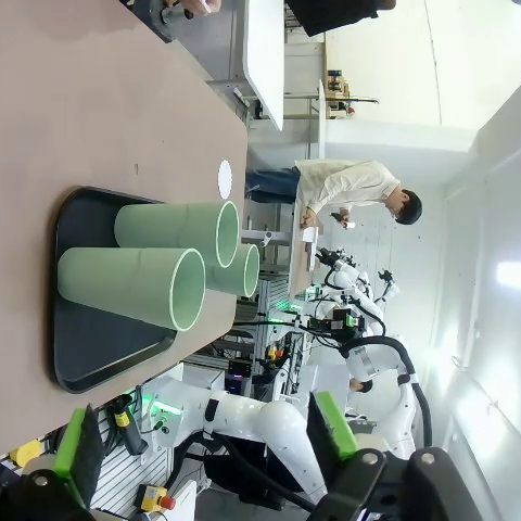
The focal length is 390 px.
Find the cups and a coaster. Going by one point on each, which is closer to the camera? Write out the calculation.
Cups: at (143, 284), depth: about 37.8 cm
Coaster: at (227, 177), depth: about 95.8 cm
Compare the depths: 37.8 < 95.8
Answer: cups
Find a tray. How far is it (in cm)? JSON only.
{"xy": [94, 347], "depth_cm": 52.4}
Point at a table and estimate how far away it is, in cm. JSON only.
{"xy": [22, 131], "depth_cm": 36.5}
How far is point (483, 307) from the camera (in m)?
3.093
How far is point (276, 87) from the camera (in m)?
1.461
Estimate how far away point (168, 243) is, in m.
0.494
